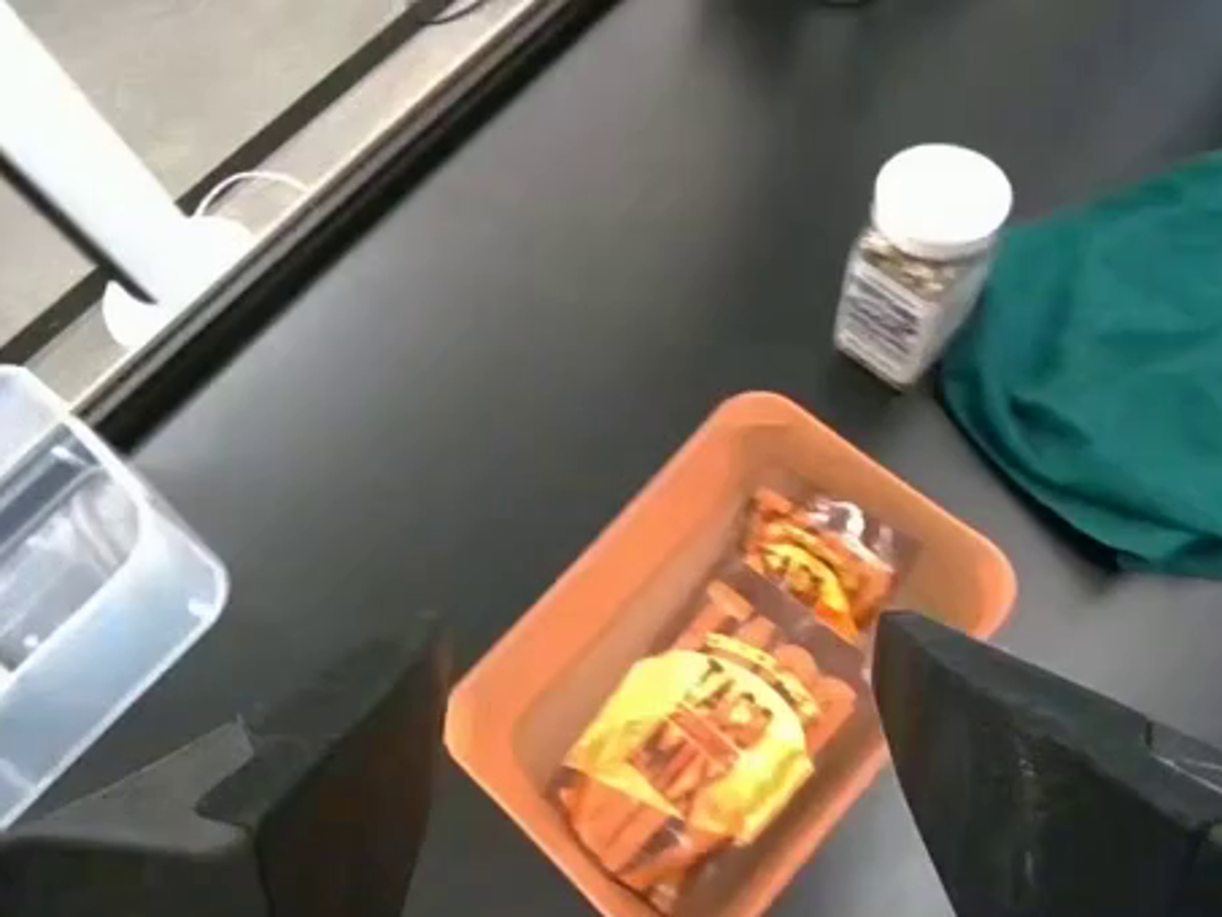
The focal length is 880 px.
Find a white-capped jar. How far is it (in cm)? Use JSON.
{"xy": [945, 198], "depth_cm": 32.4}
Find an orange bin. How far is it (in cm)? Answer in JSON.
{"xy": [527, 702], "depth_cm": 35.9}
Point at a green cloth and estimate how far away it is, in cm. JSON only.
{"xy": [1190, 365], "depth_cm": 35.8}
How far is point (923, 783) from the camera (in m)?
0.093
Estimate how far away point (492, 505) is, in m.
0.422
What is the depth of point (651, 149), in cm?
49.0
